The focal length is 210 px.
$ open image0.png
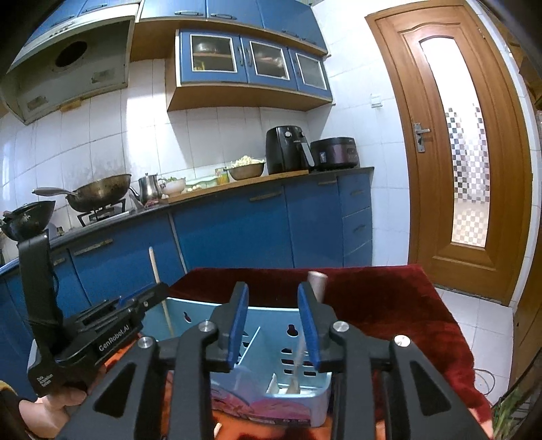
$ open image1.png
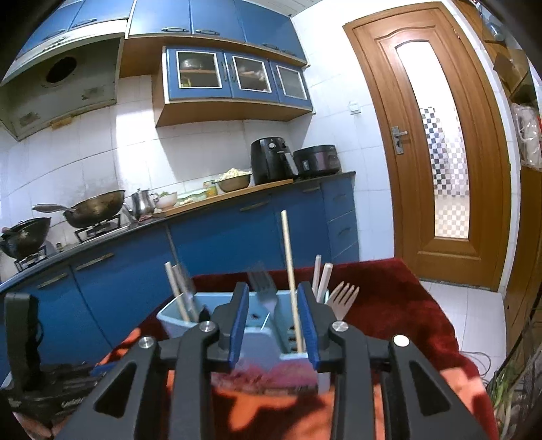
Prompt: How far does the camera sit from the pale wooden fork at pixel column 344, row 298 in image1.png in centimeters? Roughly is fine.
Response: Depth: 18 cm.

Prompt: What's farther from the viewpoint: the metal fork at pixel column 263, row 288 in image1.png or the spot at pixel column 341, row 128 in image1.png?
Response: The spot at pixel column 341, row 128 in image1.png is deeper.

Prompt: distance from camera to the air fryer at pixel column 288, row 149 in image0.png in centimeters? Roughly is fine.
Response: 106 cm from the camera.

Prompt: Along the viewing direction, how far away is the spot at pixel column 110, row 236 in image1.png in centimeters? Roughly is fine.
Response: Estimated at 50 cm.

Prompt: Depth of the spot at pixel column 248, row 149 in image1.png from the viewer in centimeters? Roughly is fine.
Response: Approximately 139 cm.

